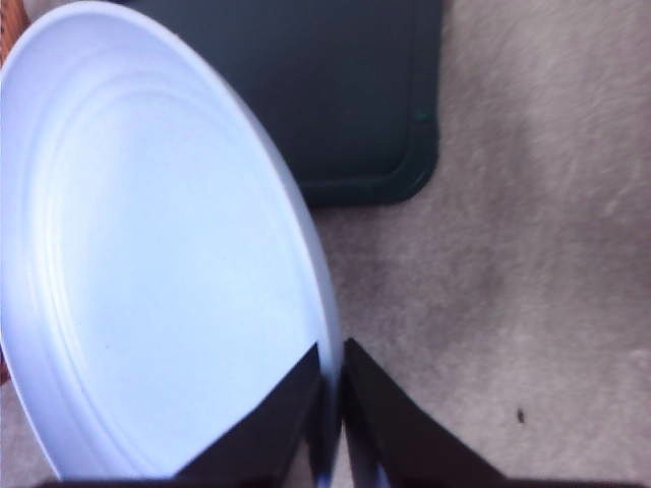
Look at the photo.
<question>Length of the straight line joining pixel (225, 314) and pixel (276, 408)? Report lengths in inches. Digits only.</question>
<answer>2.8</answer>
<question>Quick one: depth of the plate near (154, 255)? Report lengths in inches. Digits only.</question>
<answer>6.7</answer>
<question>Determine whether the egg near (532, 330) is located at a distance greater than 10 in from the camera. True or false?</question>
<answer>not found</answer>
